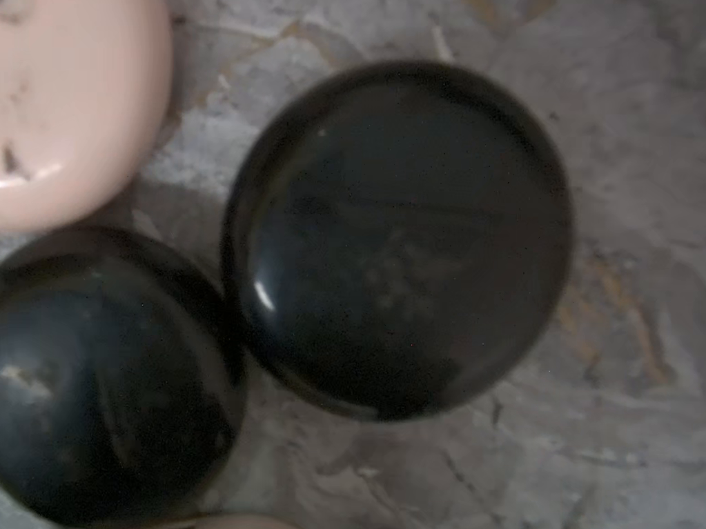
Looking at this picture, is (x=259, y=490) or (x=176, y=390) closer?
(x=176, y=390)

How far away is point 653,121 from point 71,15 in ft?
0.296

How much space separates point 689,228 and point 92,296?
0.098m

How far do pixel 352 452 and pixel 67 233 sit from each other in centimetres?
6.6

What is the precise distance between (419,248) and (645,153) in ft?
0.156

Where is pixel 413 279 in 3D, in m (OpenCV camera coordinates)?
(0.007, 0.002, 0.067)

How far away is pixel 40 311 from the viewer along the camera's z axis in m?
0.059

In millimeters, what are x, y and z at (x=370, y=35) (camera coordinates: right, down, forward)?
(2, -34, 81)

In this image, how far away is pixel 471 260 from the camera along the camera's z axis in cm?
6.9

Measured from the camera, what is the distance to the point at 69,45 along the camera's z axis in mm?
56

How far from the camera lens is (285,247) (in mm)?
64

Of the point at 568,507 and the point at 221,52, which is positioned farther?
the point at 568,507

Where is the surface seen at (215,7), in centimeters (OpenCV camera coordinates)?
(-2.3, -3.9, 7.5)

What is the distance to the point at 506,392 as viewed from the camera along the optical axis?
0.315ft

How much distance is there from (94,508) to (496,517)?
0.255 ft

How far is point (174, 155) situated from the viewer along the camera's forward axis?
77 millimetres

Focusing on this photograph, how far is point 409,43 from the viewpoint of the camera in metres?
0.082

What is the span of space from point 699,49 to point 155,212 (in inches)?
3.52

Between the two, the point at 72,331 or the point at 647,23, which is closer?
the point at 72,331

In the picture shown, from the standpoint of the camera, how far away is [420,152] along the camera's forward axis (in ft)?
0.216

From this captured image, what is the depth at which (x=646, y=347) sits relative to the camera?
9.9 cm
